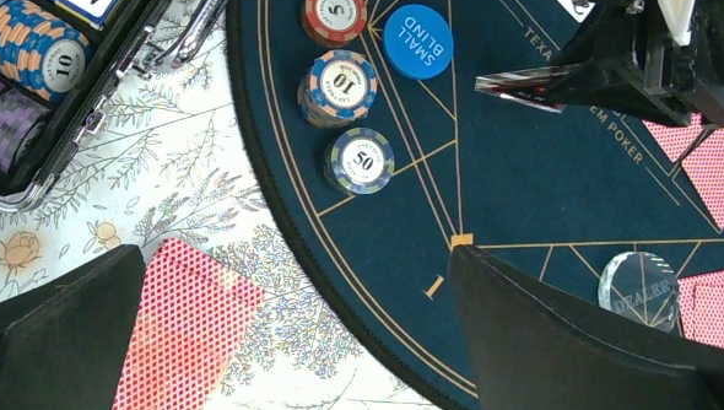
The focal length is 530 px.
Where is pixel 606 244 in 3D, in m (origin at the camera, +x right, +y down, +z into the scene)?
(0.174, 0.028, 0.399)

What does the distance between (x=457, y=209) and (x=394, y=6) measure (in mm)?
141

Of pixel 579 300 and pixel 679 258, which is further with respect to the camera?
pixel 679 258

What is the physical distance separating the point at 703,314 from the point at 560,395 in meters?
0.400

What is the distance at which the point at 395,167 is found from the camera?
13.56 inches

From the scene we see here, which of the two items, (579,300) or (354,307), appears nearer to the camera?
(579,300)

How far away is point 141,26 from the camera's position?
26.3cm

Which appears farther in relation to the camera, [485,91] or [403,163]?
[485,91]

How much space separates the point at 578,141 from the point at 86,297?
0.367 metres

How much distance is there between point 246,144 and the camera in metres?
0.314

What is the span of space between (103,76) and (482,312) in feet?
0.736

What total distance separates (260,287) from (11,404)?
219 mm

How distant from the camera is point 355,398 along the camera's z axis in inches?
12.99

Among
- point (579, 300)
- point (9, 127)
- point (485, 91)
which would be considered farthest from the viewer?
point (485, 91)

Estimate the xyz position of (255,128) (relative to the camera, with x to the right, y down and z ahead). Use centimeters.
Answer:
(-6.5, -4.6, 31.4)

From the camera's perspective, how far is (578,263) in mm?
388

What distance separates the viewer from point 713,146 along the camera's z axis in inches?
17.34

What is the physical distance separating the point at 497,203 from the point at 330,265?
0.411ft

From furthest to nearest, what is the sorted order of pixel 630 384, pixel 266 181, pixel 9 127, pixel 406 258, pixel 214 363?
pixel 406 258 → pixel 266 181 → pixel 214 363 → pixel 9 127 → pixel 630 384

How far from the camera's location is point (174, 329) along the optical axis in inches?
10.87

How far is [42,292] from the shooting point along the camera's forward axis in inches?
3.80

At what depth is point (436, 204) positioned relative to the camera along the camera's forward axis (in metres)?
0.353

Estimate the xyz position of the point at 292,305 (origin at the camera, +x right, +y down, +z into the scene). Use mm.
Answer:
(-43, 60, 320)
